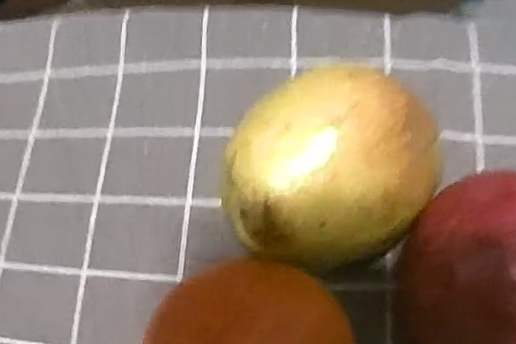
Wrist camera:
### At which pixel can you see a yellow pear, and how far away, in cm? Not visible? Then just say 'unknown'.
x=331, y=166, 14.7 centimeters

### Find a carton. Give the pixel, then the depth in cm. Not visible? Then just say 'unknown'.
unknown

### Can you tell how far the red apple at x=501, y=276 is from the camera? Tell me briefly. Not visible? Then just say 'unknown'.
In camera coordinates, the red apple at x=501, y=276 has a depth of 13.8 centimeters.

